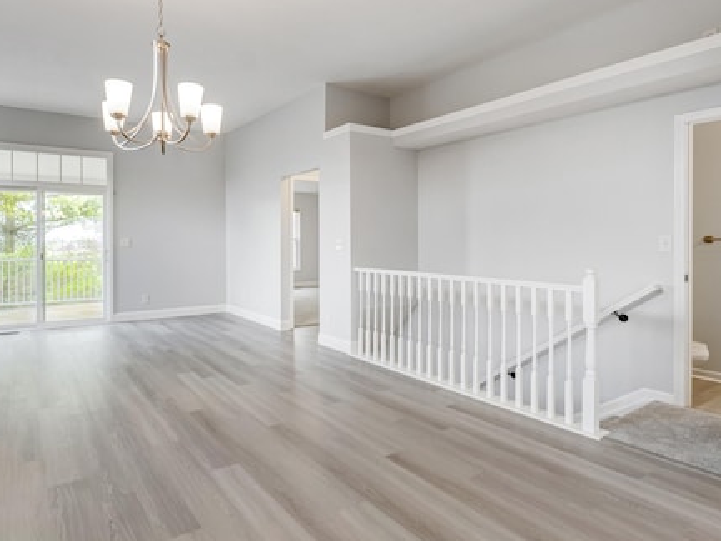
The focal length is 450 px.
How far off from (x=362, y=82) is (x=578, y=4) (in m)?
2.16

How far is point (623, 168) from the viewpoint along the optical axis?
3.88m

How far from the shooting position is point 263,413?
3140 millimetres

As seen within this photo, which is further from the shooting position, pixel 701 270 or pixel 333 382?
pixel 701 270

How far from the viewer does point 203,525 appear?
6.24 ft

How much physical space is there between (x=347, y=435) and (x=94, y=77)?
172 inches

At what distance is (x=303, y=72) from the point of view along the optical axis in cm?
455

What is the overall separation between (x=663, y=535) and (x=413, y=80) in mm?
4377

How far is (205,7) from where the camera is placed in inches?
124

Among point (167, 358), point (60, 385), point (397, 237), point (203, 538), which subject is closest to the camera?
point (203, 538)

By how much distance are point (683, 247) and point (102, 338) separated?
5.73m

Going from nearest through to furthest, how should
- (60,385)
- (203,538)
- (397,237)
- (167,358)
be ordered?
(203,538), (60,385), (167,358), (397,237)

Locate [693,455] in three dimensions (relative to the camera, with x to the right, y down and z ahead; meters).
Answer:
(1.79, 1.00, 2.84)

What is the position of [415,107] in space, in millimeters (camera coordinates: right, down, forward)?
(608, -1922, 5302)

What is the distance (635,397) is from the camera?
12.8 ft

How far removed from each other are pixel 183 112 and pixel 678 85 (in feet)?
11.0

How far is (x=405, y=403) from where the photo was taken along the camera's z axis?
3469 mm

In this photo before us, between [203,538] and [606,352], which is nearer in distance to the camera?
[203,538]

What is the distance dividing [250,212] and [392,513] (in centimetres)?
511

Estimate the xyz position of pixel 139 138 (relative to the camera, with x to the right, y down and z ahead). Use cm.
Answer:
(-336, -200, 630)

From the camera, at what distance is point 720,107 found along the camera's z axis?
3.40 metres

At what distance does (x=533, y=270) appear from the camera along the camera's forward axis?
449cm

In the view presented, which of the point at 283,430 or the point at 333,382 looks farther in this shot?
the point at 333,382
